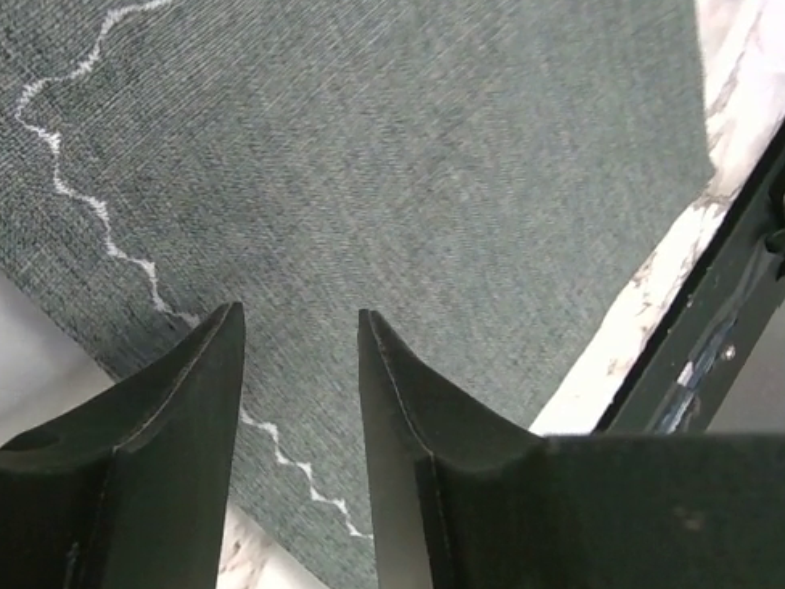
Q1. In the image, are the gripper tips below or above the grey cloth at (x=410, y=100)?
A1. below

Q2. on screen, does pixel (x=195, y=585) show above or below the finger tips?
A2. below

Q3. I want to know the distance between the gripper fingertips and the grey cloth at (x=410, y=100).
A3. approximately 8.1 centimetres

